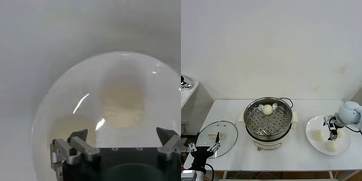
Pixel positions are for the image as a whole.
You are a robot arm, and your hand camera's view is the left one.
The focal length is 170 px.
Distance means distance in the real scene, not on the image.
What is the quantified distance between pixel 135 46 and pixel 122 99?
105mm

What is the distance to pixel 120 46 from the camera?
0.31 m

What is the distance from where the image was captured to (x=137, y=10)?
0.31 m

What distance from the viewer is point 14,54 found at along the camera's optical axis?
11.69 inches

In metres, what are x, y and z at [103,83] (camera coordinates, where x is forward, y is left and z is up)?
(0.305, -0.023, 0.012)

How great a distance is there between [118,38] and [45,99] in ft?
0.55

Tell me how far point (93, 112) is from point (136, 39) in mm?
159

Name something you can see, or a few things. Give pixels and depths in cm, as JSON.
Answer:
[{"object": "pale bun", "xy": [122, 101], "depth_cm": 31.4}]

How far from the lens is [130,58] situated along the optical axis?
29.5 centimetres

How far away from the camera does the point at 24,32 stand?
297mm

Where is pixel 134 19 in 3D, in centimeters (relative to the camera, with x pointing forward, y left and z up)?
(31.4, -8.4, 13.4)

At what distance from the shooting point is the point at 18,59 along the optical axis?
0.977ft

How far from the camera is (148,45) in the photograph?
12.57 inches

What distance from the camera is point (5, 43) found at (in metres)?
0.29

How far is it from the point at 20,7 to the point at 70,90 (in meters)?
0.15
